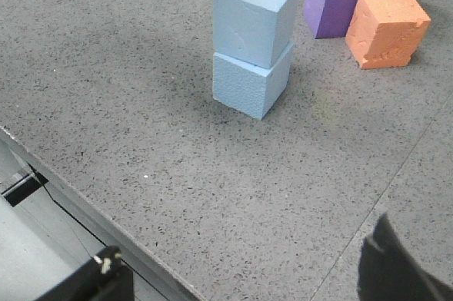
TCP correction for the purple cube at (x=328, y=10) ... Right 0.105 metres; up 0.086 metres
the purple cube at (x=328, y=10) ahead of fingertips along the gripper's axis ... 0.393 metres
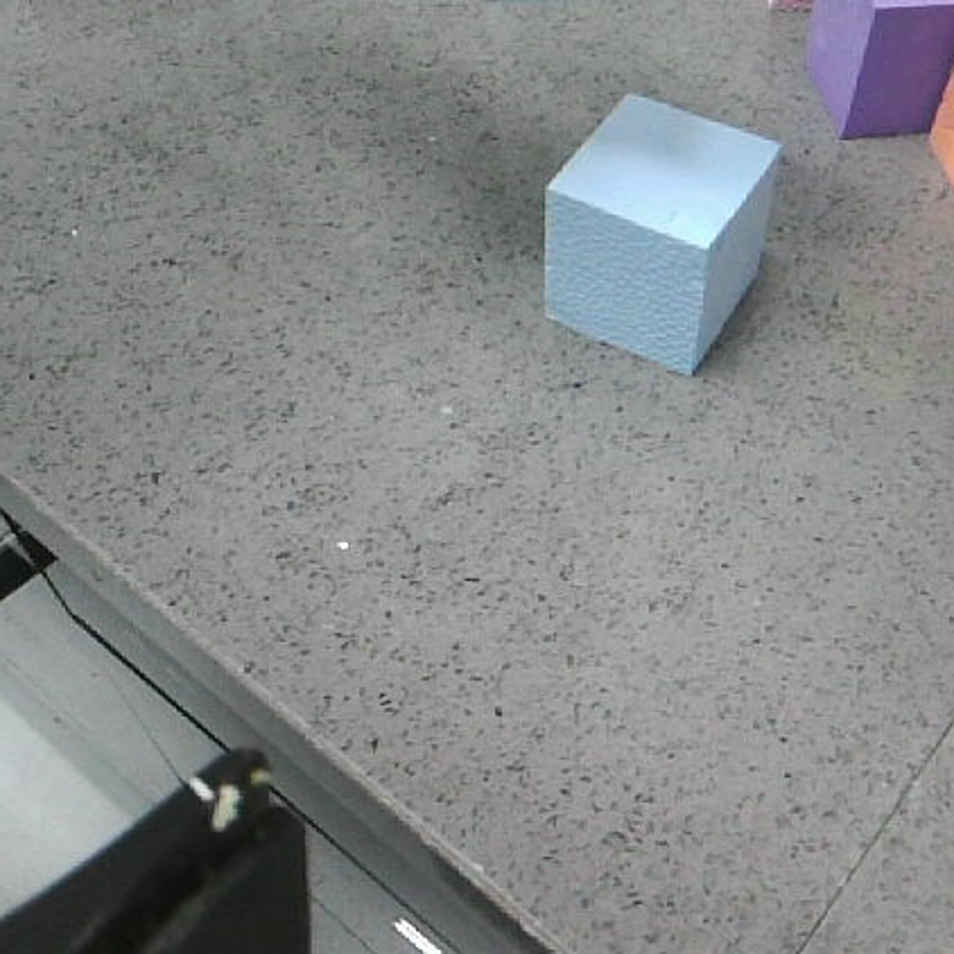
TCP correction for the purple cube at (x=880, y=55) ... Right 0.105 metres; up 0.086 metres
the purple cube at (x=880, y=55) ahead of fingertips along the gripper's axis ... 0.393 metres
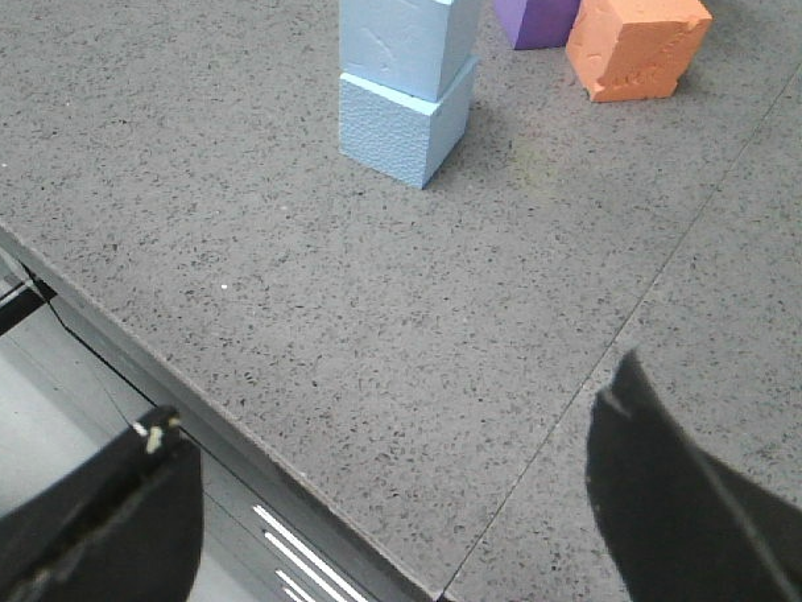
TCP correction for the purple cube at (x=536, y=0) ... Right 0.105 metres; up 0.086 metres
the purple cube at (x=536, y=0) ahead of fingertips along the gripper's axis ... 0.392 metres
